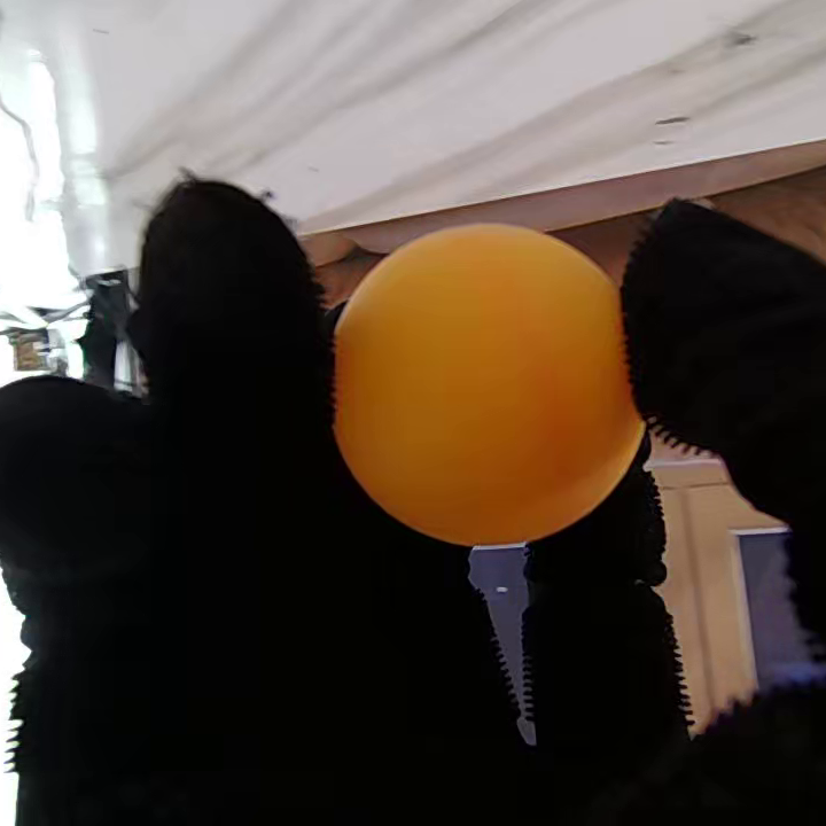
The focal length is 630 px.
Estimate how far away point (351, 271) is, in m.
0.605
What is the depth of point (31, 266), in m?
0.438
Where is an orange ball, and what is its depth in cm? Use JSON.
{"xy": [486, 414], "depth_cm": 8.6}
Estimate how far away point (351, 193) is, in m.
0.381
